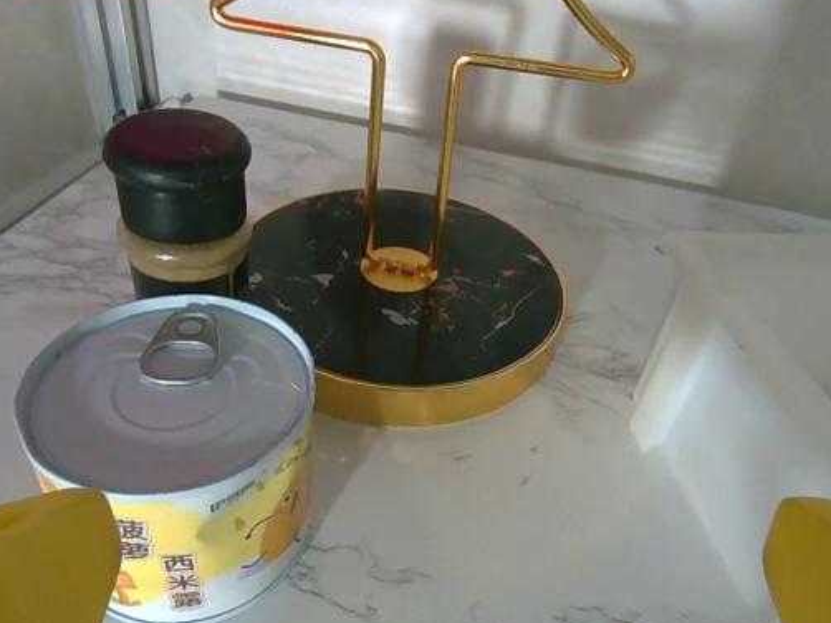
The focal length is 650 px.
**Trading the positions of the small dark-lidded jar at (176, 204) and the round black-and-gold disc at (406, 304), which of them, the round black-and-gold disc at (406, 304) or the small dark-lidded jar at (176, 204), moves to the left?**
The round black-and-gold disc.

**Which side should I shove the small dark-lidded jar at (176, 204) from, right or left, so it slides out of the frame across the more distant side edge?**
Left.

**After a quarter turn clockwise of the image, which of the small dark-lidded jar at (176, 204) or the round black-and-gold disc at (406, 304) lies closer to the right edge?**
The small dark-lidded jar.

